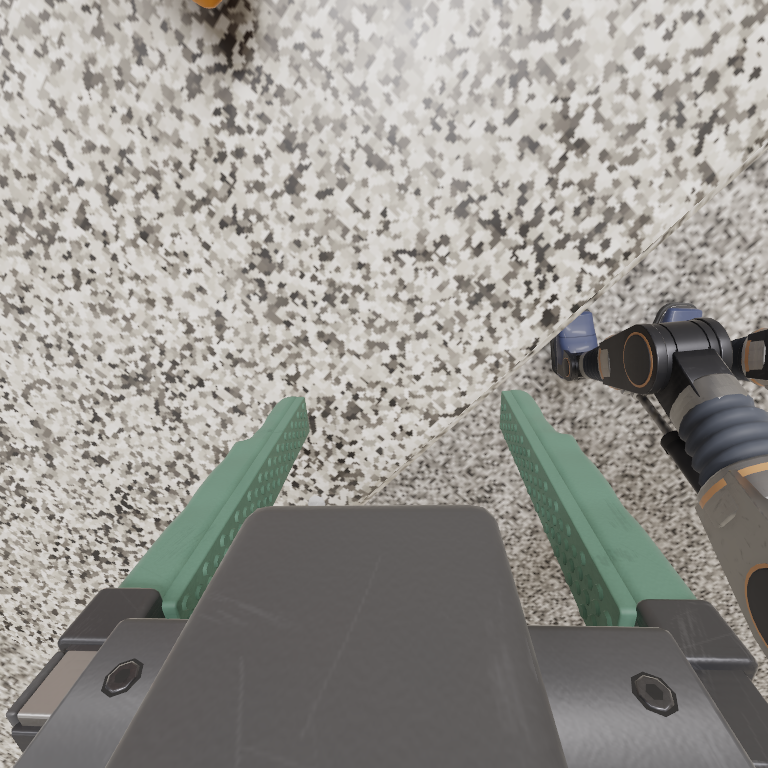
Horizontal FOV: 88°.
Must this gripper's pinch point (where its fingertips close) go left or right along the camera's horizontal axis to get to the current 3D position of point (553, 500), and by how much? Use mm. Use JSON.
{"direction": "right", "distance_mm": 36}

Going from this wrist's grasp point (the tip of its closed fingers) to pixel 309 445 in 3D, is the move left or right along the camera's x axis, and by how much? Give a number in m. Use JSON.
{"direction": "left", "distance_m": 0.057}

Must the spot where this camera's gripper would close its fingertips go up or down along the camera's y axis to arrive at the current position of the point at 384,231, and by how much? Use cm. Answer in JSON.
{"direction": "up", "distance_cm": 9.2}

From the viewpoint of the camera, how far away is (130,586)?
0.080 metres

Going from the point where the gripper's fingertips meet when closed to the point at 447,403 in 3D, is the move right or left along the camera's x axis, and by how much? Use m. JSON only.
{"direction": "right", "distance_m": 0.031}

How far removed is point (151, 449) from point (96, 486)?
60 mm

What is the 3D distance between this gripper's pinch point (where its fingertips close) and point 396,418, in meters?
0.083

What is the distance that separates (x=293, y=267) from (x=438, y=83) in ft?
0.366

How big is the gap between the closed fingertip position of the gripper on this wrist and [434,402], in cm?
8.0

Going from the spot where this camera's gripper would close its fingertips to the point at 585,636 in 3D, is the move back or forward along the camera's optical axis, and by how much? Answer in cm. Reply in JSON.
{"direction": "back", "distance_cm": 11.4}

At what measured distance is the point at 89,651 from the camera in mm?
66

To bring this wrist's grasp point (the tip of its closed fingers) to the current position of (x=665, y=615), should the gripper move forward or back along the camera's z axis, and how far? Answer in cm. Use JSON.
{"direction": "back", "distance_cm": 10.2}

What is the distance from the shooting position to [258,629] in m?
0.035

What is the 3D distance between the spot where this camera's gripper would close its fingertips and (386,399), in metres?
0.078

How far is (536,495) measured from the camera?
0.115m

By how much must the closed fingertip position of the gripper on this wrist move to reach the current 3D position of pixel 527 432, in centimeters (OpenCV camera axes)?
(3.9, 0.4, -4.0)

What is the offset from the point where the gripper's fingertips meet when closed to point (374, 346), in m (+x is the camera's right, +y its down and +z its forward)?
(-0.013, -0.034, 0.066)

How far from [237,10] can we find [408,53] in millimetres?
79

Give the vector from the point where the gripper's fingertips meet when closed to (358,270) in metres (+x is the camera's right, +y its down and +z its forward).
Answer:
(-0.022, -0.074, 0.050)

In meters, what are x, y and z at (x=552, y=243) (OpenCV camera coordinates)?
(0.087, -0.072, 0.206)
